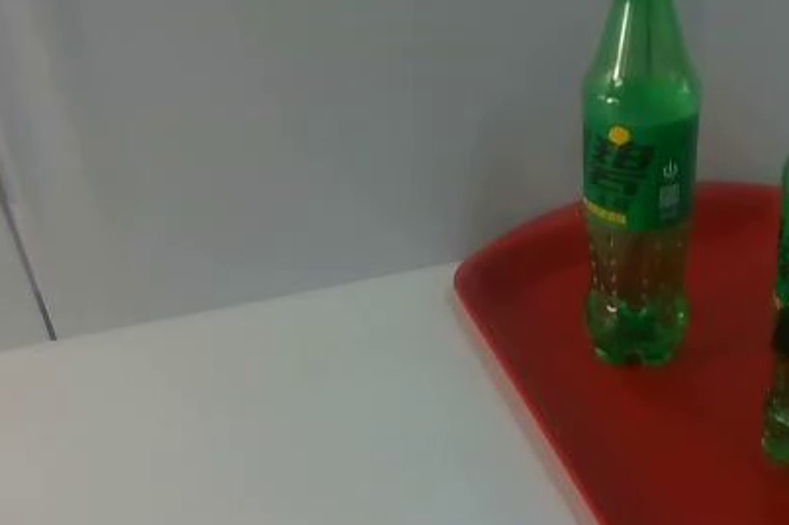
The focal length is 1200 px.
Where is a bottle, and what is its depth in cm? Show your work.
Location: (641, 91)
Edges: (584, 143), (696, 143)
Apparent size = 696 - 584 = 112 px
True size ~ 5.6 cm
Depth = focal length * true size / apparent size = 1200 * 5.6 / 112 = 60.0 cm
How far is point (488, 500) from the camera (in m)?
0.602
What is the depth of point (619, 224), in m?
0.622
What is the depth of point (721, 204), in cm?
79.6
